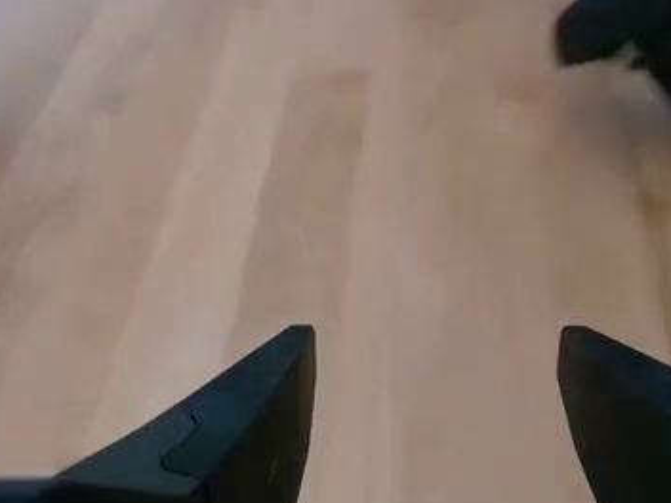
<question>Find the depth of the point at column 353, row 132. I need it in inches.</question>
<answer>13.3</answer>
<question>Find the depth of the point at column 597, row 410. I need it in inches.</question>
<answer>3.5</answer>
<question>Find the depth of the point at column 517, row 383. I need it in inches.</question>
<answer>9.7</answer>
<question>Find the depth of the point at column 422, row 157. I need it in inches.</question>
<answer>12.8</answer>
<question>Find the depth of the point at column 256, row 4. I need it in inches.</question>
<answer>16.4</answer>
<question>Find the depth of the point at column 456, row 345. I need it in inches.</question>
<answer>10.2</answer>
